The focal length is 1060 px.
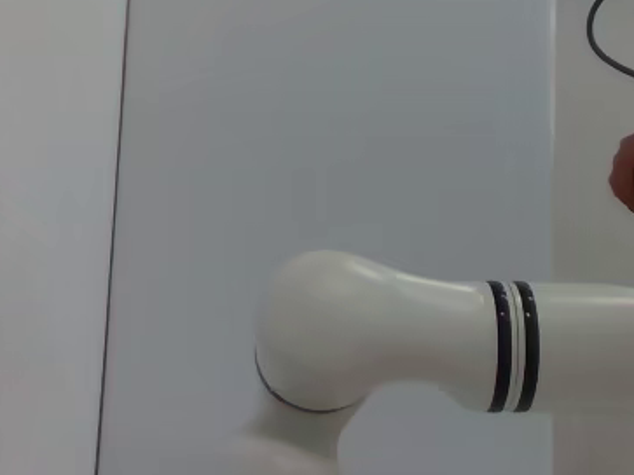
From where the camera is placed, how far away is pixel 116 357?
93.6 centimetres

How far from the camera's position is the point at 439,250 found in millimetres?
901

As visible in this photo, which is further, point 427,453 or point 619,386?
point 427,453

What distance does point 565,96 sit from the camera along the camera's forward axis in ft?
6.467

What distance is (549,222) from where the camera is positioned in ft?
2.920

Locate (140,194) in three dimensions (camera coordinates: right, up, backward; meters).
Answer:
(-0.157, 0.038, -0.959)

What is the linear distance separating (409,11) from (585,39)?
1.122 m

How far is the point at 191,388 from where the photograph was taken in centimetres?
91.9

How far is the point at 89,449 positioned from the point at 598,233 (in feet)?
4.056

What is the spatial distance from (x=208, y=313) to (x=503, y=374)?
512 millimetres

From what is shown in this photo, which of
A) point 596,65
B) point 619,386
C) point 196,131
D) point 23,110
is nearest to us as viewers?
point 619,386

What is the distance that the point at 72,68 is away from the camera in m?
0.889

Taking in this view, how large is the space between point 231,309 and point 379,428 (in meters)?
0.165

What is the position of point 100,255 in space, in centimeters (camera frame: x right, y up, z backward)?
(-18.7, -1.6, -93.4)

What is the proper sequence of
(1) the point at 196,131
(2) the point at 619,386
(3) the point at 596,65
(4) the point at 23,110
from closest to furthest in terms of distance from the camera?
(2) the point at 619,386
(4) the point at 23,110
(1) the point at 196,131
(3) the point at 596,65

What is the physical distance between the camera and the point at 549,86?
0.914 metres

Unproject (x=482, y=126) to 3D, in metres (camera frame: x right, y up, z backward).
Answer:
(0.143, 0.096, -0.916)

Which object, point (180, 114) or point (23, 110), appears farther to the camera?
point (180, 114)

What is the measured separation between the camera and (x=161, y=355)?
0.929m

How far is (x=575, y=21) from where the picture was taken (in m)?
1.985

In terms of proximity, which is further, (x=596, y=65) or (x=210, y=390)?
(x=596, y=65)

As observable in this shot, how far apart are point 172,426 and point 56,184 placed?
227 mm

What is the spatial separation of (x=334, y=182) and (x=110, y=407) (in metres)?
0.274
